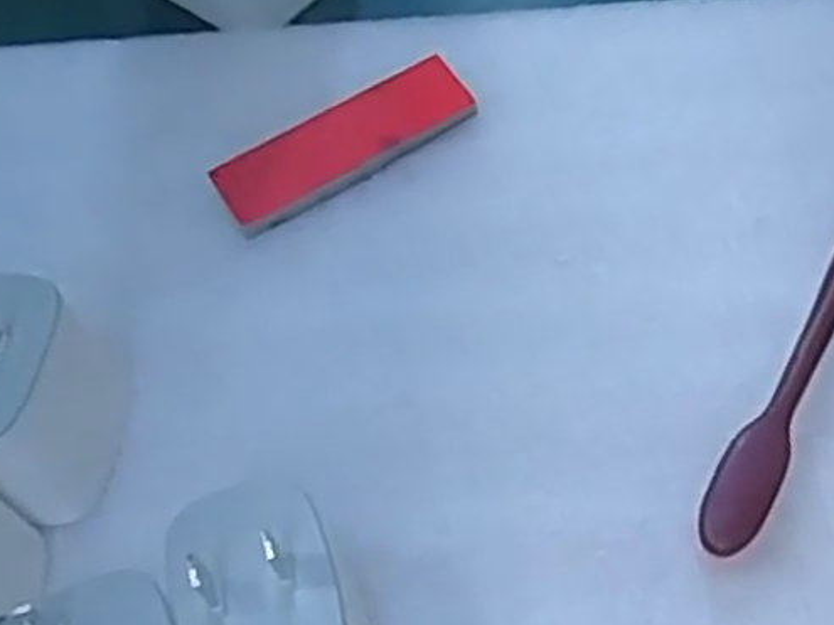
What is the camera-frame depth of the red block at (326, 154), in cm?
31.5
